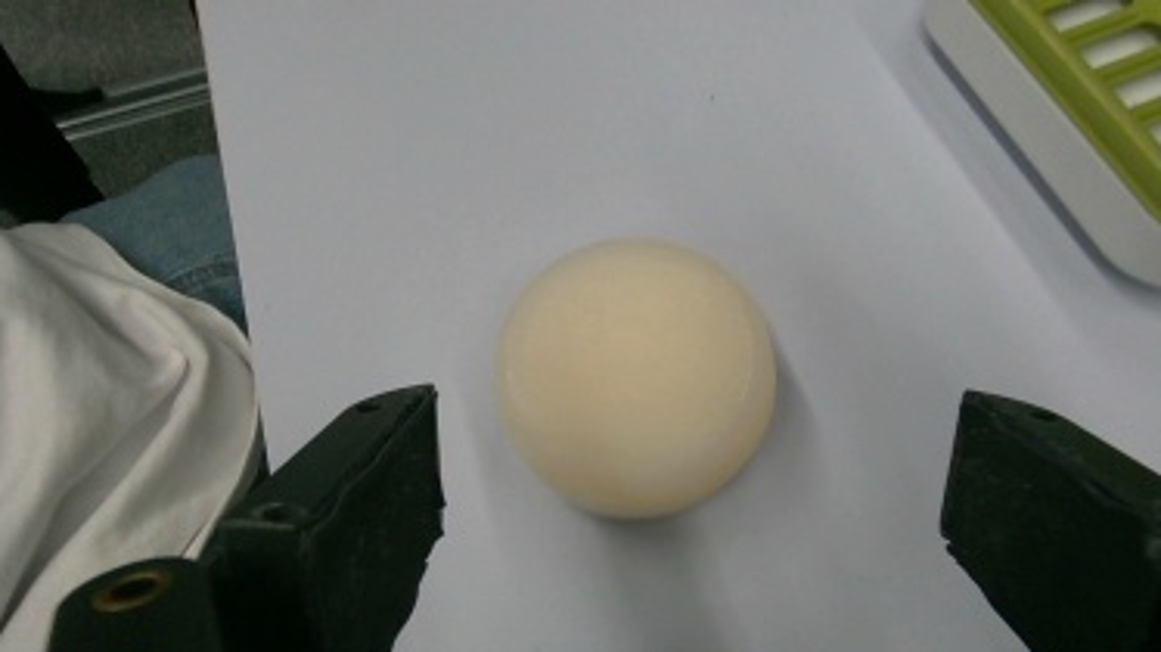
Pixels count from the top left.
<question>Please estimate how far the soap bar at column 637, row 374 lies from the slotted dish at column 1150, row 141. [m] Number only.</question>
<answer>0.140</answer>
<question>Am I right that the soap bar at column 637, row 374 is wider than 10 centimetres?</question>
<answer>No.</answer>
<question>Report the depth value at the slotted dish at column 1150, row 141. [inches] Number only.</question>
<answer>6.5</answer>
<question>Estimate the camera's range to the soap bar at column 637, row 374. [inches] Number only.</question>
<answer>5.8</answer>
